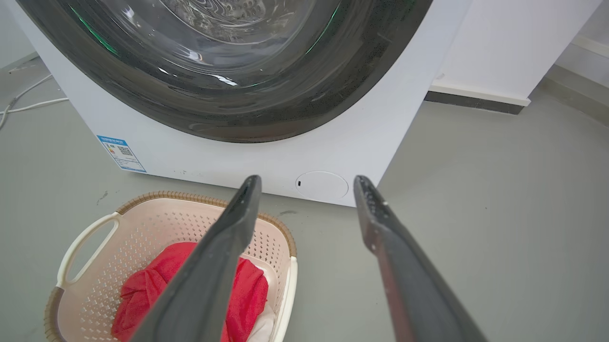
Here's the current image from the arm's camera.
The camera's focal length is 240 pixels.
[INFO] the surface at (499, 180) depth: 68.5cm
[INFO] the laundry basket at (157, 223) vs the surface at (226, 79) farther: The laundry basket at (157, 223)
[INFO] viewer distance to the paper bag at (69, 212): Paper bag not visible
